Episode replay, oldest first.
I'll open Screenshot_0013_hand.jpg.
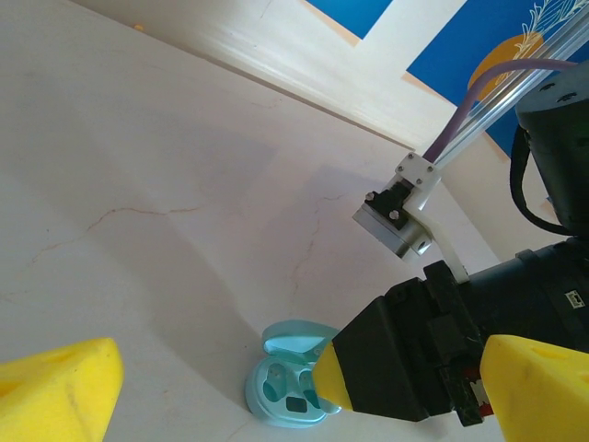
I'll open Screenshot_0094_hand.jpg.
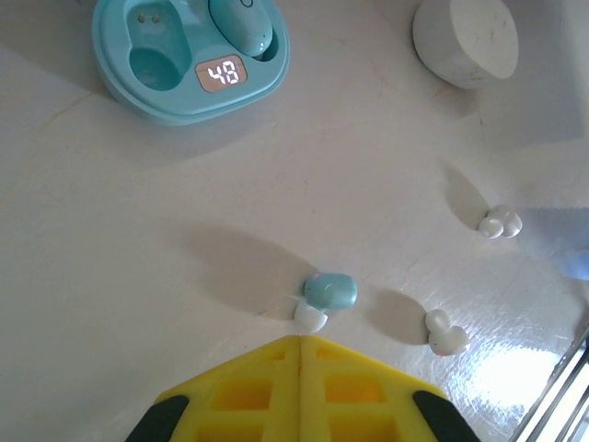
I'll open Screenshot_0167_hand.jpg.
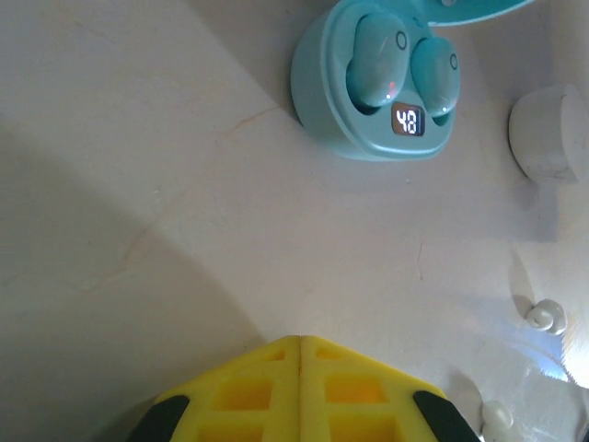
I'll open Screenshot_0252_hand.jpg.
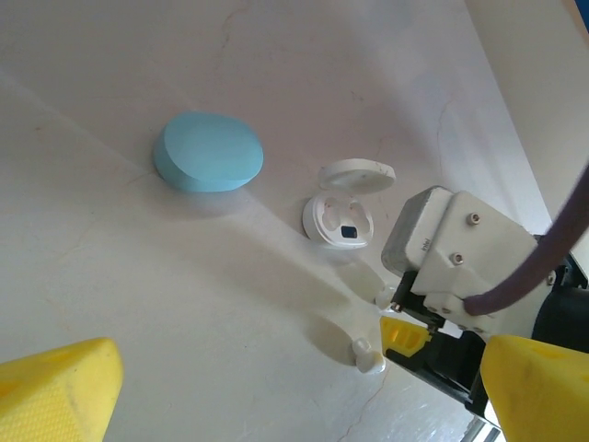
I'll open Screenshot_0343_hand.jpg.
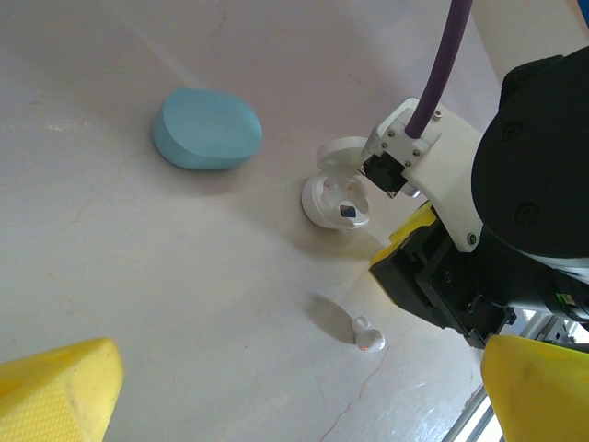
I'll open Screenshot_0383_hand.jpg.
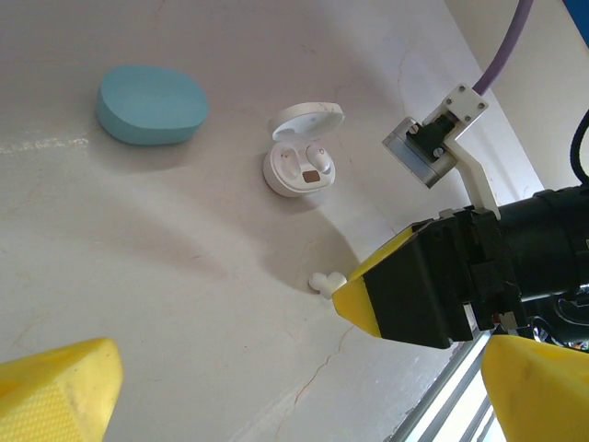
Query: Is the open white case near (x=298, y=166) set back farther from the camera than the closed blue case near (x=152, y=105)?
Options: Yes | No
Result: Yes
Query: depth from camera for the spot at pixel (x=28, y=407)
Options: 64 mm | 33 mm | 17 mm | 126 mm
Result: 64 mm
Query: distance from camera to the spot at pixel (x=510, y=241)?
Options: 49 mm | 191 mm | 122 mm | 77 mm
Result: 191 mm
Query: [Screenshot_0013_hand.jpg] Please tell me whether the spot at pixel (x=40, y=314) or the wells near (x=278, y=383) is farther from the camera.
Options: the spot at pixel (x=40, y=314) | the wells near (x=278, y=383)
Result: the wells near (x=278, y=383)
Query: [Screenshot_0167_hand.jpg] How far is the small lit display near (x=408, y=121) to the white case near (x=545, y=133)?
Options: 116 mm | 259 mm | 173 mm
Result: 116 mm
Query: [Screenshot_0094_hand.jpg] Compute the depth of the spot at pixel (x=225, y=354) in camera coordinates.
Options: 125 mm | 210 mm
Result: 125 mm
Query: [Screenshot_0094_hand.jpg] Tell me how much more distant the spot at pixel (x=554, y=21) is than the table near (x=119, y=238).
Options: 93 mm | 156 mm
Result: 156 mm
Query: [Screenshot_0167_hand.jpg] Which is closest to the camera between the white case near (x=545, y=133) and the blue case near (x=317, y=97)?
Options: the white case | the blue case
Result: the blue case
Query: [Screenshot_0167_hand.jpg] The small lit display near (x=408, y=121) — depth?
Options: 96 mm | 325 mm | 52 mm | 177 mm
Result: 96 mm
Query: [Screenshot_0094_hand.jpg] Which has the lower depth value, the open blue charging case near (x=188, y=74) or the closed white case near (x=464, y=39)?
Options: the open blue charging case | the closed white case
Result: the open blue charging case
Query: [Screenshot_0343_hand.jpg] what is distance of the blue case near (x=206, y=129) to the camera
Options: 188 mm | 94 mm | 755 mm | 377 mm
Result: 188 mm
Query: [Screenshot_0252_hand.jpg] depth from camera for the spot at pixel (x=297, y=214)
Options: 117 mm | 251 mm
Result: 251 mm
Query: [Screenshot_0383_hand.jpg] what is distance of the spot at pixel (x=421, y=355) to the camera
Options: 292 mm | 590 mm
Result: 292 mm
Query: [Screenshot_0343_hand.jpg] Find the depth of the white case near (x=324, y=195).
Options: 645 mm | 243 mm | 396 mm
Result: 243 mm
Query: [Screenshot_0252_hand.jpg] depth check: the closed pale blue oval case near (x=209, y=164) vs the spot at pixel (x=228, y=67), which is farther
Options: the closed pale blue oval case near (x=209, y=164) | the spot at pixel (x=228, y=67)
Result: the spot at pixel (x=228, y=67)
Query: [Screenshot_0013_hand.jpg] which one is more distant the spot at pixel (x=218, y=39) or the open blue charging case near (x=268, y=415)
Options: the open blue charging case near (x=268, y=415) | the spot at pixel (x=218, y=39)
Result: the spot at pixel (x=218, y=39)
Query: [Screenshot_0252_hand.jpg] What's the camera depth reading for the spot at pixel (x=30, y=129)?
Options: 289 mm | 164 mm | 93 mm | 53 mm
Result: 164 mm
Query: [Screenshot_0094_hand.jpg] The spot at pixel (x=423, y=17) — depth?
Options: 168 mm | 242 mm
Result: 168 mm
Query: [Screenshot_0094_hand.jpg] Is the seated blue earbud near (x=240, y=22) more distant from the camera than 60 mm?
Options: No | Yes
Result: Yes
